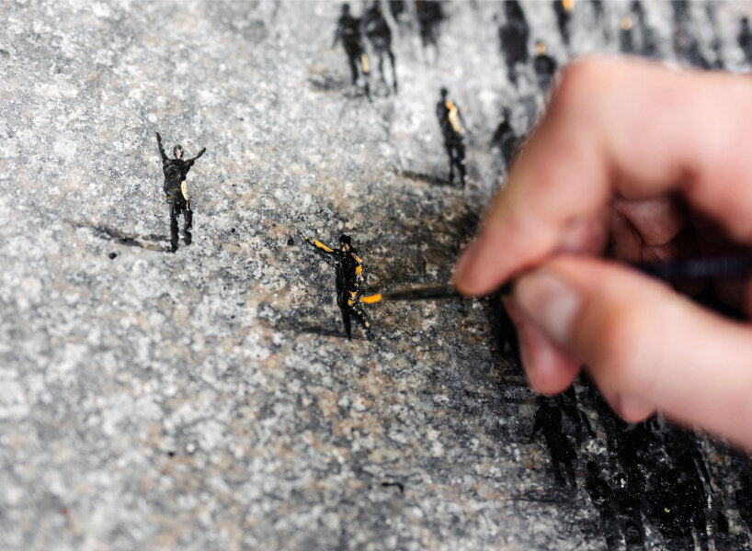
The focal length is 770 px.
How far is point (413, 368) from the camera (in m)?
0.15
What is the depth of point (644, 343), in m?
0.12
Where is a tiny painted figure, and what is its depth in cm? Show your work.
Location: (177, 190)
Edges: (158, 132), (176, 249)
Span in the image = √((176 - 158)² + (249 - 132)²) = 118 px
True span ≈ 2.3 cm
Depth = focal length × true span / span in the image = 770 × 2.3 / 118 = 15.0 cm
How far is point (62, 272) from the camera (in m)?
0.14
